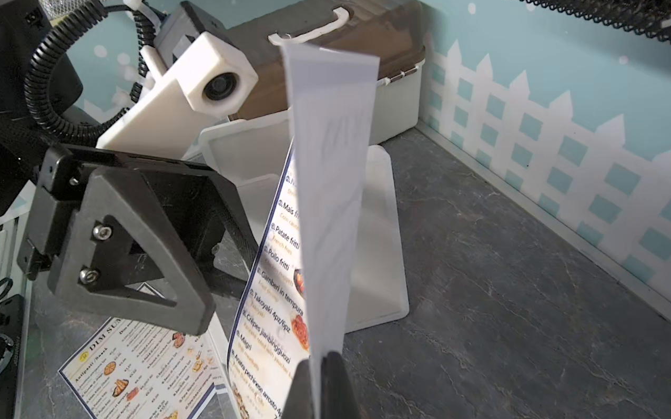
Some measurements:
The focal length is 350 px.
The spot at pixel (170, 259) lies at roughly 14 centimeters from the camera.
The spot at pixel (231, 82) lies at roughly 18 centimeters from the camera.
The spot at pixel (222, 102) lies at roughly 18 centimeters from the camera.
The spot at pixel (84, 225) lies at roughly 16 centimeters from the camera.
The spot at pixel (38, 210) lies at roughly 17 centimeters from the camera.
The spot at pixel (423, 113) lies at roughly 70 centimeters from the camera.
